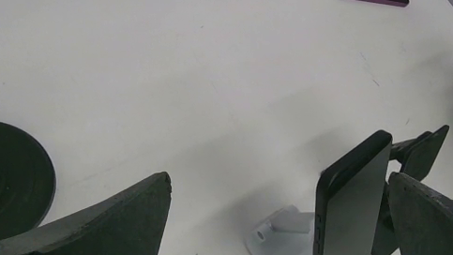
Tell me which way, left or right, the TCP should go for the round-based black stand at [16, 168].
1: left 2: right
1
How much further along its pointing direction must the tool tip go to reach the level of the round-based black stand at [16, 168]?
1: 124 mm 2: 83 mm
2
distance gripper fingertips→the white stand at [281, 243]?
1: 436 mm 2: 864 mm 3: 1715 mm 4: 219 mm
4
